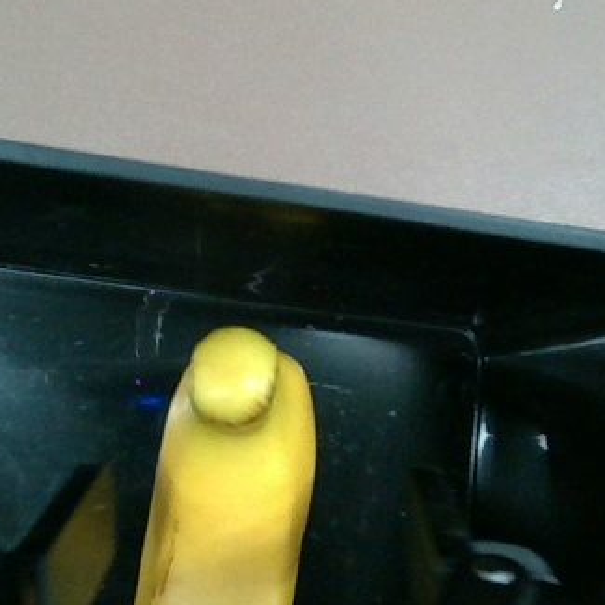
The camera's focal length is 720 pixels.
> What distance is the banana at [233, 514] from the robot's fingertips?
Approximately 18 millimetres
